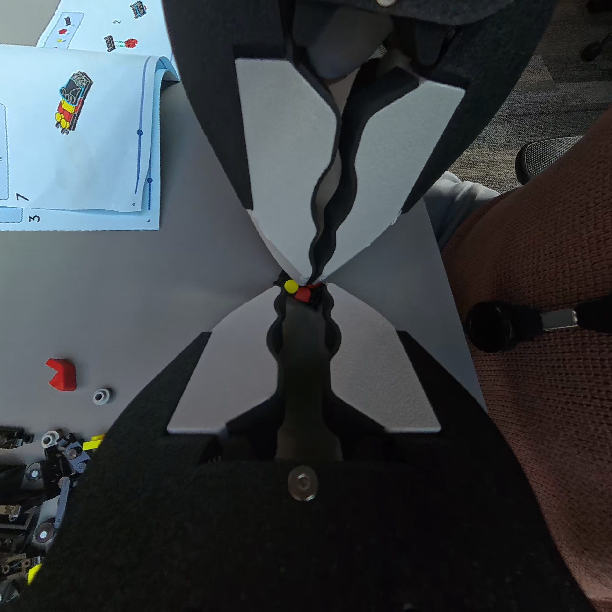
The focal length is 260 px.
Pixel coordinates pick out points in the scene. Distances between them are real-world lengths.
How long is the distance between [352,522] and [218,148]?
0.095 metres

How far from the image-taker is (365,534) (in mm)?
43

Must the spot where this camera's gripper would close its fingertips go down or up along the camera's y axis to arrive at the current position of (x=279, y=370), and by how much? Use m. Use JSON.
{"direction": "down", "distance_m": 0.029}

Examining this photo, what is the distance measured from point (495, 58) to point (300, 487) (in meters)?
0.113

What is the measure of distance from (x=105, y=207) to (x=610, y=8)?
2.613m

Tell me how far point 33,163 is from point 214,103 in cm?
16.6

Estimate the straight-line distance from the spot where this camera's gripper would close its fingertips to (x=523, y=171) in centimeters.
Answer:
38.7

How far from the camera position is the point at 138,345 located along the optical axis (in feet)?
0.459

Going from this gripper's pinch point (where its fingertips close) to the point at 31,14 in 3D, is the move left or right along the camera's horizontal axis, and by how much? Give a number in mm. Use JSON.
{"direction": "left", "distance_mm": 216}

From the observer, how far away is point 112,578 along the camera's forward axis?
0.126 ft

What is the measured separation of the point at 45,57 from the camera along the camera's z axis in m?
0.155

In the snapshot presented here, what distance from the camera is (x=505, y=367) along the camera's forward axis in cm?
16.0

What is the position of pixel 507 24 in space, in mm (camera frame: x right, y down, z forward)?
(48, -67, 61)

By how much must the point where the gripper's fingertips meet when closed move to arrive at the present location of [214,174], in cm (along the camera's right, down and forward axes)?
(-6.1, -7.8, 2.8)

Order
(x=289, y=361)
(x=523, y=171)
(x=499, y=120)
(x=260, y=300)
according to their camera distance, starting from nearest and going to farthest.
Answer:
1. (x=260, y=300)
2. (x=289, y=361)
3. (x=523, y=171)
4. (x=499, y=120)

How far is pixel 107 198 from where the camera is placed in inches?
6.10

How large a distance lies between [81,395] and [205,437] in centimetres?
11.7

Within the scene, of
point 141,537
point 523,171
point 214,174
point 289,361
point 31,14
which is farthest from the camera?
point 523,171

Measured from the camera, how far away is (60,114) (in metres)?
0.153

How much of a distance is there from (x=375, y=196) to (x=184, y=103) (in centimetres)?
18.1

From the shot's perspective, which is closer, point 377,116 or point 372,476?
point 372,476

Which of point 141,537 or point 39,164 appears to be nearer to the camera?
point 141,537

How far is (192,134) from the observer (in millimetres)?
179

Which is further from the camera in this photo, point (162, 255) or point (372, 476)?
point (162, 255)

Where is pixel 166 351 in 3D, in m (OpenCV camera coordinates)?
(-0.076, 0.025, 0.140)

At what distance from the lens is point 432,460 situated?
57 millimetres

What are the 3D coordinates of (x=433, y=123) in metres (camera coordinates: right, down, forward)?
(0.038, -0.054, 0.077)
